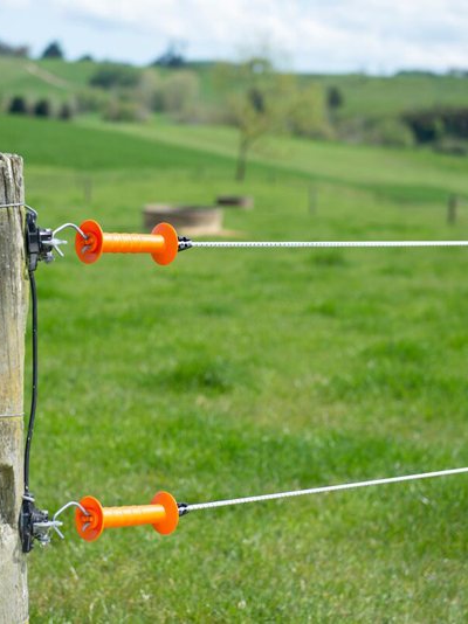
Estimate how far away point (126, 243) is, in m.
2.65
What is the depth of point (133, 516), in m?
2.66
